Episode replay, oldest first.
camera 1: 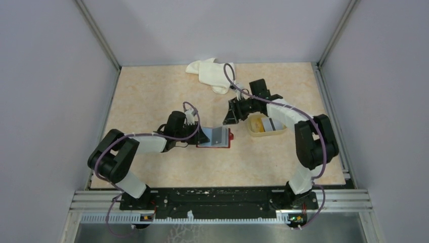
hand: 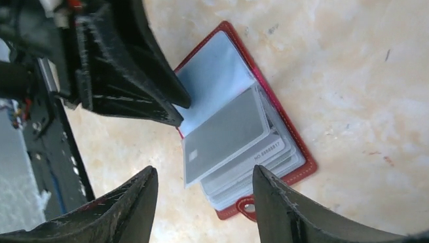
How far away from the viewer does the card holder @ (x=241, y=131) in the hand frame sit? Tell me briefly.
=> Close to 0.221 metres.
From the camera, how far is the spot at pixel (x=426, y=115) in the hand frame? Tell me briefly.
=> Roughly 0.182 metres from the viewpoint.
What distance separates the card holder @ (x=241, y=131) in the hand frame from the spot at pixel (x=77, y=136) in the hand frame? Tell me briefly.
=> Roughly 0.290 metres.
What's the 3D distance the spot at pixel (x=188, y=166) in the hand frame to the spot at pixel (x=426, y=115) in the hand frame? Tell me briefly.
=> I get 0.179 metres.
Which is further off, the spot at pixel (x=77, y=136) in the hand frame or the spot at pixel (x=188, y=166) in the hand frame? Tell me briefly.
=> The spot at pixel (x=77, y=136) in the hand frame, it's more distant.
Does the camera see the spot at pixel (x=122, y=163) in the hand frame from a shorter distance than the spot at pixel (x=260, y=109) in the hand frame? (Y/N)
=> N
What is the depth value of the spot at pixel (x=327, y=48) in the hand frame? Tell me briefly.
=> Roughly 0.219 metres from the viewpoint.
